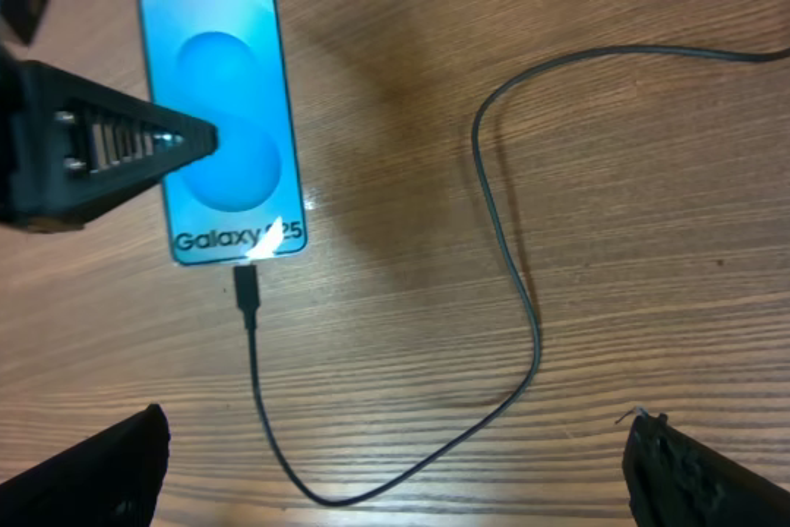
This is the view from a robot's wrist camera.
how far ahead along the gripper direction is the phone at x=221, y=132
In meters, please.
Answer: 0.177 meters
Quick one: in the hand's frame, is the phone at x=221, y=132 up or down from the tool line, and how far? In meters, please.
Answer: up by 0.031 meters
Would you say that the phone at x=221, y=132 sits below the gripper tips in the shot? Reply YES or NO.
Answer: NO
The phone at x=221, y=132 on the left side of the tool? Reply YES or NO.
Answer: YES
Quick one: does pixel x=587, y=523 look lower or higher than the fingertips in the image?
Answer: lower
